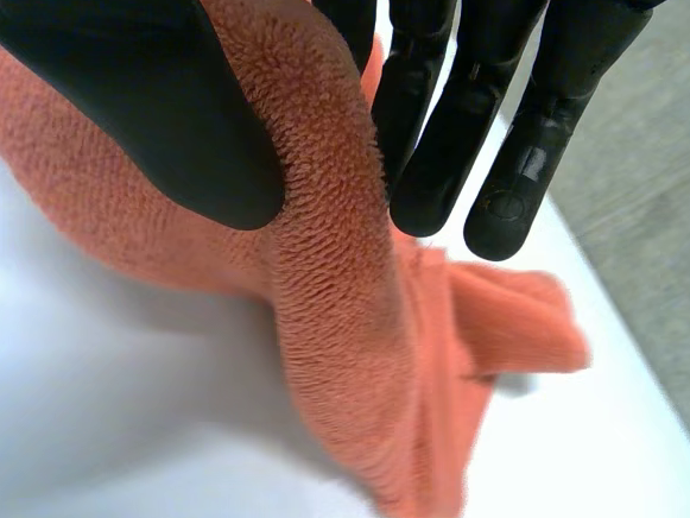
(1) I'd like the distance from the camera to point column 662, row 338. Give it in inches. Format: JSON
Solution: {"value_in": 22.4}
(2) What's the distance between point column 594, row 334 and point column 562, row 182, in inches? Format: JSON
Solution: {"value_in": 9.9}
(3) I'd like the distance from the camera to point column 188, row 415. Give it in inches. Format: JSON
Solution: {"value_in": 7.2}
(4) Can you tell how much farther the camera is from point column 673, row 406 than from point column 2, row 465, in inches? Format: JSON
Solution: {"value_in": 16.3}
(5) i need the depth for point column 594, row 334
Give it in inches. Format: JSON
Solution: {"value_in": 20.0}
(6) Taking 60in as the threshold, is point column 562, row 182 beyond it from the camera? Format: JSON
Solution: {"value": false}
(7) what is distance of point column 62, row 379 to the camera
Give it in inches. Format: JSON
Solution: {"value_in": 6.4}
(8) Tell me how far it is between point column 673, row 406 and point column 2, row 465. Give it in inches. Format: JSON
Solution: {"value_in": 25.9}
